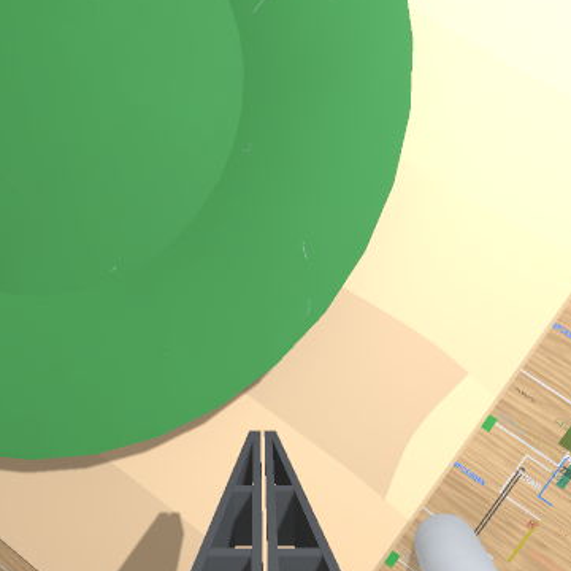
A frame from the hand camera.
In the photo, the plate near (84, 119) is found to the left of the gripper.
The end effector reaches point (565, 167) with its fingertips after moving 100mm to the right, 55mm up and 79mm forward.
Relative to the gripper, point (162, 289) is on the left.
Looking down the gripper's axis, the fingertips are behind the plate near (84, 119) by 104mm.
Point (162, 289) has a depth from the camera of 198mm.
